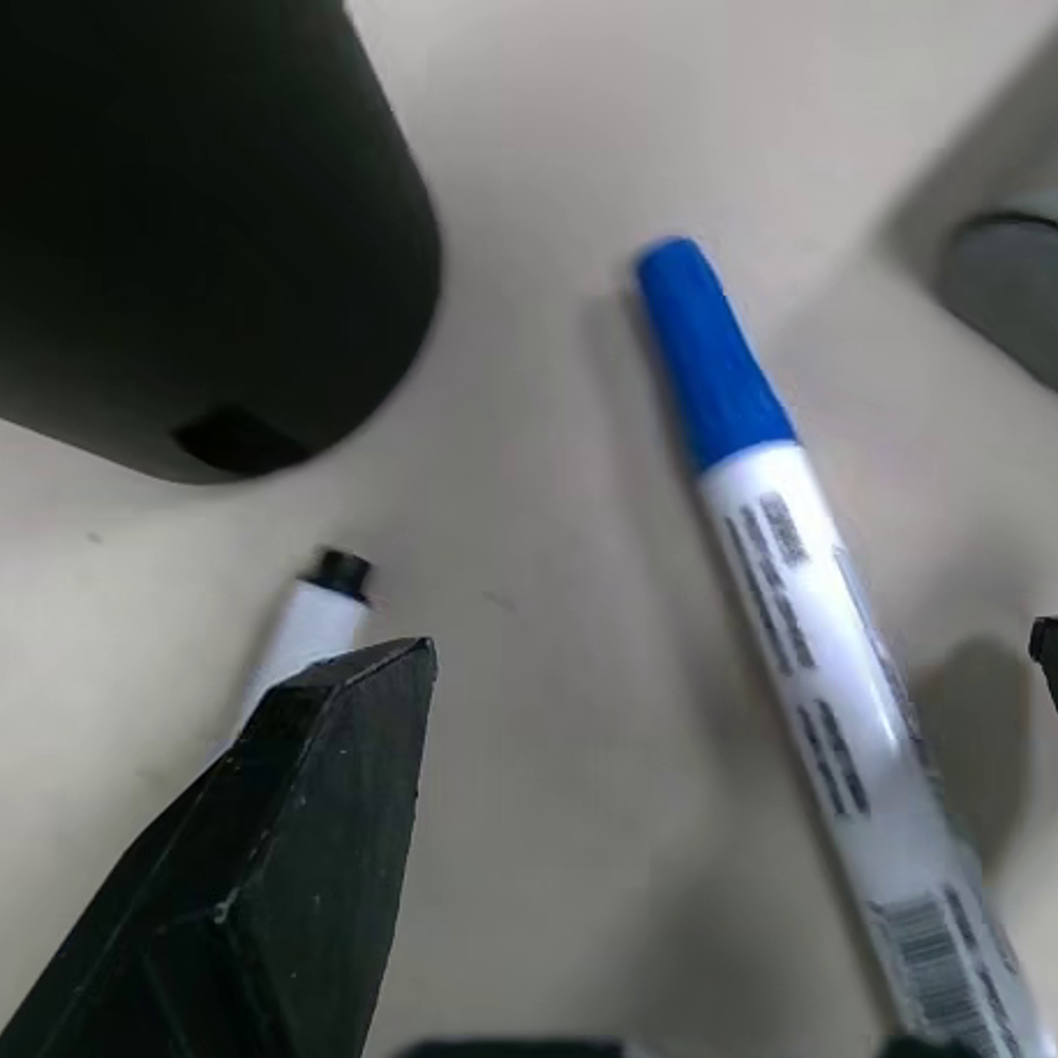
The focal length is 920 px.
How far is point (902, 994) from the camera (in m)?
0.10
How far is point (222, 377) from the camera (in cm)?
9.7
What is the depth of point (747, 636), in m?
0.11
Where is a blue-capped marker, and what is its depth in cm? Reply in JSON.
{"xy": [816, 698], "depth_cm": 10.4}
